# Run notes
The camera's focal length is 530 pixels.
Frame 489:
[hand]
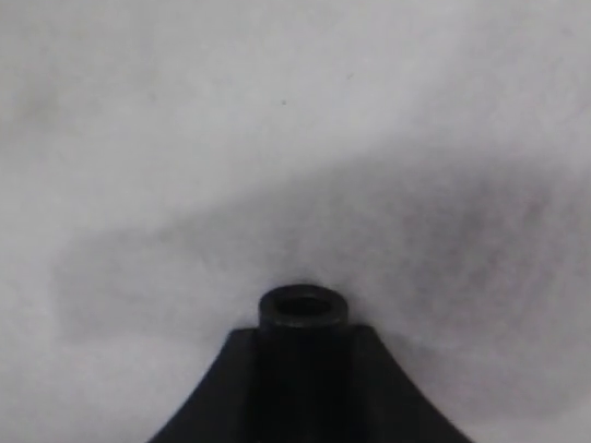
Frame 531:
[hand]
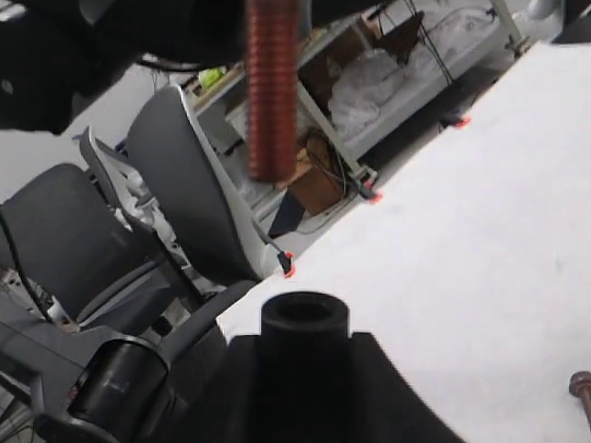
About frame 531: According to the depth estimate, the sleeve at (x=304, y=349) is 9.8 cm from the camera.
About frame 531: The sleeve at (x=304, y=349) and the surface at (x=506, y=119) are 60.4 cm apart.
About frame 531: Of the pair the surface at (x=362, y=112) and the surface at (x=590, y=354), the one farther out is the surface at (x=362, y=112).
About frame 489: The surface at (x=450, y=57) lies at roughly 9.6 cm from the camera.
